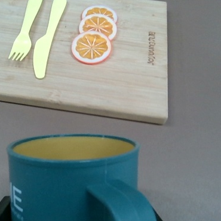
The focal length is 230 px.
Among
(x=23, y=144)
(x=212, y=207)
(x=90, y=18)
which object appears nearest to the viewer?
(x=23, y=144)

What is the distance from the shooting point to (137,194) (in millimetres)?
100

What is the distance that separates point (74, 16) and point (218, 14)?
0.852 ft

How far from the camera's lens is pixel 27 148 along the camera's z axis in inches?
5.67

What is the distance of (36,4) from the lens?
37.2cm

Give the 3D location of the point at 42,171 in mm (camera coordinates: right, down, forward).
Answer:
(-30, 27, 99)

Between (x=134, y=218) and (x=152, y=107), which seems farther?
(x=152, y=107)

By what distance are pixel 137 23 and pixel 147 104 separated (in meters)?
0.152

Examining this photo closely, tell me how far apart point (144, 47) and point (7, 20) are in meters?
0.216

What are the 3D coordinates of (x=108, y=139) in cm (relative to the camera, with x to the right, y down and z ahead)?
(-0.1, 2.1, 16.4)

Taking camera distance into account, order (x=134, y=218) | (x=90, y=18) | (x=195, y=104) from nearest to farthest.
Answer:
1. (x=134, y=218)
2. (x=195, y=104)
3. (x=90, y=18)

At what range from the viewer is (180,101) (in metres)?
0.324

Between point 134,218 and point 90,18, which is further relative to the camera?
point 90,18

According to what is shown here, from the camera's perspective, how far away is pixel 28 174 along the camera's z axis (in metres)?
0.102

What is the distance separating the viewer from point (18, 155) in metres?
0.106

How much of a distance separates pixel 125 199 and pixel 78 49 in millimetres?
268

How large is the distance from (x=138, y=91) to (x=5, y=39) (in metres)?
0.208

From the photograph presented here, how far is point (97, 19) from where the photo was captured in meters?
0.362

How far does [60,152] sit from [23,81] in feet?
0.567

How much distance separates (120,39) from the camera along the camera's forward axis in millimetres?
354

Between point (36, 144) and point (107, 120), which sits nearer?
point (36, 144)

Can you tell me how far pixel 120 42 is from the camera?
350 mm

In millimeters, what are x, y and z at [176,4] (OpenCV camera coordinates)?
(118, -193, 444)
